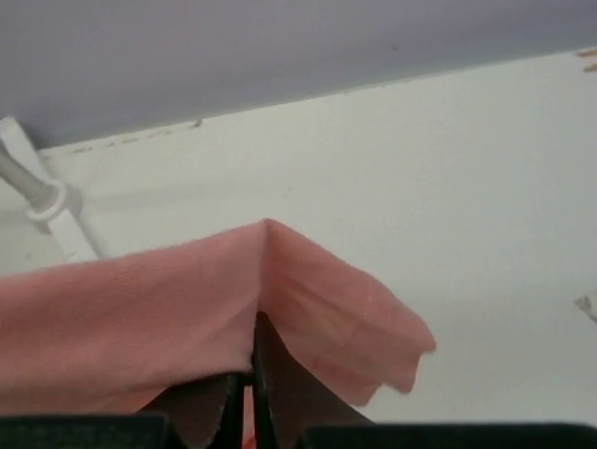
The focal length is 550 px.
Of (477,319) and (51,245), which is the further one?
(51,245)

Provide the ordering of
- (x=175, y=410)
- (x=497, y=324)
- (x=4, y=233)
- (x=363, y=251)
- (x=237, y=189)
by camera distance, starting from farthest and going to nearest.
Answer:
(x=4, y=233) > (x=237, y=189) > (x=363, y=251) > (x=497, y=324) > (x=175, y=410)

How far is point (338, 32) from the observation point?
22.34 inches

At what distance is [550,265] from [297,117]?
11.27 inches

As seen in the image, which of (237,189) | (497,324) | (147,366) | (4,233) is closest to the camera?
(147,366)

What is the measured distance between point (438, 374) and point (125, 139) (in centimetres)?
44.4

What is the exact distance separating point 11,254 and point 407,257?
0.43m

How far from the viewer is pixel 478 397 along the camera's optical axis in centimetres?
38.5

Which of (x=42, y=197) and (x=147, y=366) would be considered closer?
(x=147, y=366)

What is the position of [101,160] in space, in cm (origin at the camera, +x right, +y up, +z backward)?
(-23.3, 7.6, -63.2)

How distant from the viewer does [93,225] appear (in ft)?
1.90

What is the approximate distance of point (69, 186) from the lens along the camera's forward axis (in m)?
0.60

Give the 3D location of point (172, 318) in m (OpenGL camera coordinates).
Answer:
(-0.026, -0.019, -0.109)

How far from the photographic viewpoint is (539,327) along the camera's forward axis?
1.317ft

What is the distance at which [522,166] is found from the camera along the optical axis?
0.48m

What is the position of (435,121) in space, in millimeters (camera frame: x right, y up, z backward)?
(128, 96, -528)

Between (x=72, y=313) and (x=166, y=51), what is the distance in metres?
0.54

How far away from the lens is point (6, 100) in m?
0.66

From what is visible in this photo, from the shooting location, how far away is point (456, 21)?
0.55 meters

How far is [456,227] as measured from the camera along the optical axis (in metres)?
0.46

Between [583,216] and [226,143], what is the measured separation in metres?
0.34

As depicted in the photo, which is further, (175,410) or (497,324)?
(497,324)

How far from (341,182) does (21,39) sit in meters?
0.39
